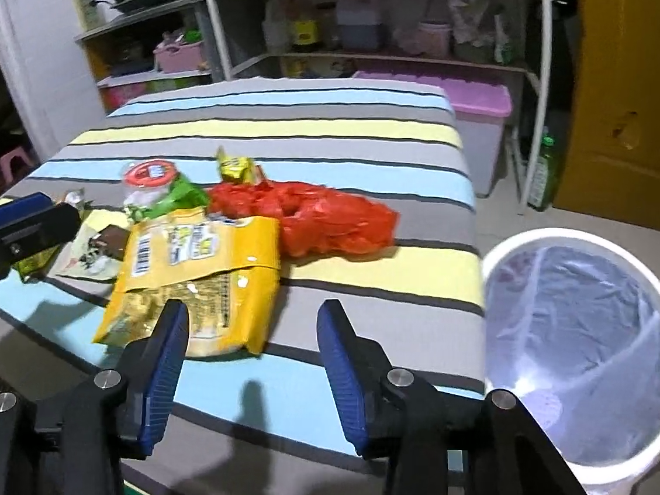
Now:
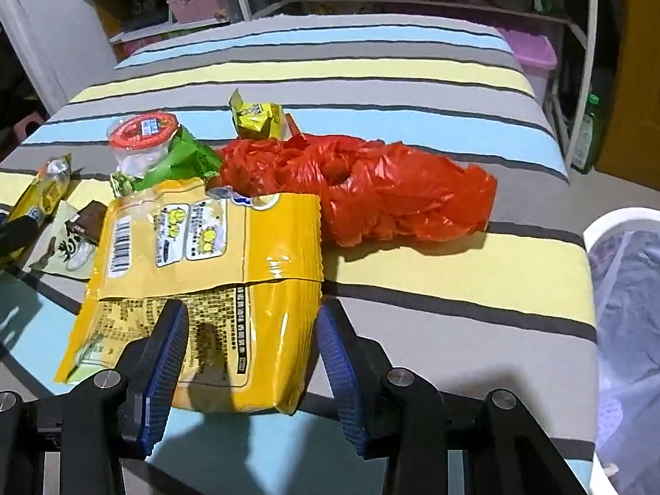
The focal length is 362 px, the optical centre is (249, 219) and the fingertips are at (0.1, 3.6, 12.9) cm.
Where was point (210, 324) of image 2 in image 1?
[205, 299]
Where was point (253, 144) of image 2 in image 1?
[234, 186]
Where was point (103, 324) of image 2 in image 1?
[128, 308]
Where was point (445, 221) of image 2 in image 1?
[361, 239]
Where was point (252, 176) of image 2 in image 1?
[234, 208]
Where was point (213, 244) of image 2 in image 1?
[209, 248]
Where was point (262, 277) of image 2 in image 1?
[241, 265]
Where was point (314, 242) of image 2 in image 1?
[273, 248]
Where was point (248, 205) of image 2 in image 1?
[233, 224]
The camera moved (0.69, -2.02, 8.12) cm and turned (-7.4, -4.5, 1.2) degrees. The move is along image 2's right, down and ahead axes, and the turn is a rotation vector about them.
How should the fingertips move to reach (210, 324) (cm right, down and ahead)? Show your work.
Match in image 1: (205, 299)
Lens distortion: small
With the camera's turn undone = (205, 299) rotated by (7.4, 4.5, -1.2) degrees = (235, 251)
Parallax in y = 251 - 324 = -73 px
Pixels from centre = 251 - 219 = 32 px
Depth = (focal length * move down - pixels from centre * move ahead) / parallax = (362 * (-2.02) - 32 * 8.12) / (-73) = (-731.24 - 259.84) / (-73) = -991.08 / (-73) = 13.6 cm
Right of the camera ≈ -1.5 cm
Down from the camera ≈ 4.1 cm
Offset = (right, down, depth) - fingertips = (-1.5, 4.1, 13.6) - (0.1, 3.6, 12.9) = (-1.6, 0.5, 0.7) cm
Between the fingers? maybe
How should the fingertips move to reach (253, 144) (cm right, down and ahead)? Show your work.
Match in image 1: (234, 186)
Lens distortion: small
With the camera's turn undone = (234, 186) rotated by (7.4, 4.5, -1.2) degrees = (261, 138)
Parallax in x = 261 - 253 = 8 px, too small to triangulate
Depth ≈ 16.5 cm
Right of the camera = (x - centre x) * depth / focal length = (253 - 249) * 16.5 / 362 = 0.2 cm
Down from the camera = (y - centre y) * depth / focal length = (144 - 219) * 16.5 / 362 = -3.4 cm
Offset = (right, down, depth) - fingertips = (0.2, -3.4, 16.5) - (0.1, 3.6, 12.9) = (0.1, -7.0, 3.6) cm
Between the fingers? no
